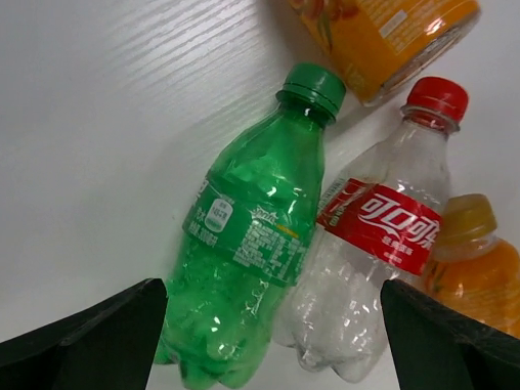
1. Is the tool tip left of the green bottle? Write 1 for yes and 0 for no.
0
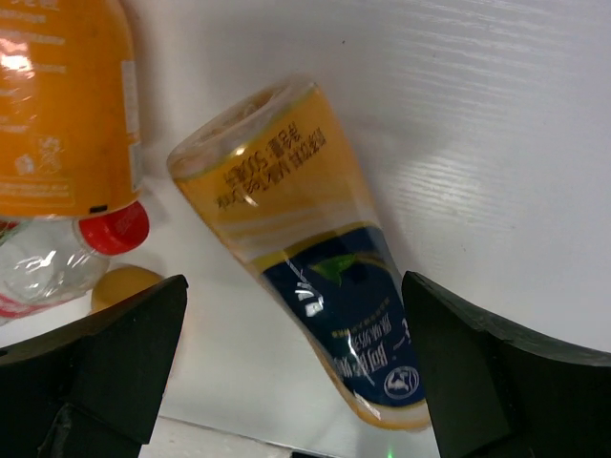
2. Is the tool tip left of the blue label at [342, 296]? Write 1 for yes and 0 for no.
1
